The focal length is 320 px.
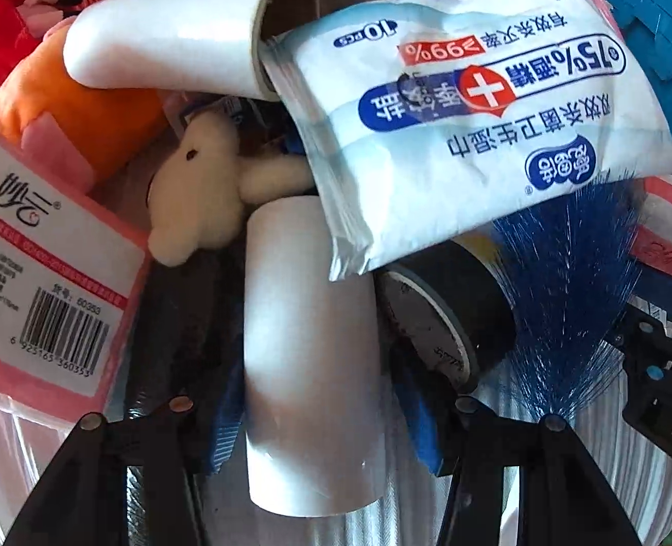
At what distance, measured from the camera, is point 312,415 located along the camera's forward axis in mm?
78

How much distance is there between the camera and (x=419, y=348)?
0.10 metres

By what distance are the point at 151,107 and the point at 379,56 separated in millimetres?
119

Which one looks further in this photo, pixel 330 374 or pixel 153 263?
pixel 153 263

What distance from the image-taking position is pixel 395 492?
0.10 metres

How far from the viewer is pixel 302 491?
77 millimetres

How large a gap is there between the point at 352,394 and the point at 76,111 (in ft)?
0.52

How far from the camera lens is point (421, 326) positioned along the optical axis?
3.90 inches

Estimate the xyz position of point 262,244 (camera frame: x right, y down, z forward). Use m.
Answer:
(-0.024, -0.009, 0.099)

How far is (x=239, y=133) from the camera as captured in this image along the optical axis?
0.364 feet

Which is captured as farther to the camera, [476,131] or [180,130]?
[180,130]

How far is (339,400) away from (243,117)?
109 mm

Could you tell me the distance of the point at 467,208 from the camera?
0.205 feet

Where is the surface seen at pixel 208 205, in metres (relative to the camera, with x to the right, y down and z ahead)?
(-0.044, -0.023, 0.102)

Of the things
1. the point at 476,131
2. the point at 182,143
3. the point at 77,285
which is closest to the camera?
the point at 476,131

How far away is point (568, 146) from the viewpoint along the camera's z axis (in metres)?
0.05

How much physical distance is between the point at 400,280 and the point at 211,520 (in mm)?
124

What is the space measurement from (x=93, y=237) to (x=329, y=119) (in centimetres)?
8.8

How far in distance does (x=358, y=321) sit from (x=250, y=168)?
66mm

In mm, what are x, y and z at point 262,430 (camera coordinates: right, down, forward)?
(-20, 44, 79)

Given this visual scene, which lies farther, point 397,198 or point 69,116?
point 69,116

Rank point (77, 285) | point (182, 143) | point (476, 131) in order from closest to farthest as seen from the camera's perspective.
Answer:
point (476, 131) < point (77, 285) < point (182, 143)

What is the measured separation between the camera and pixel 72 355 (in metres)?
0.08
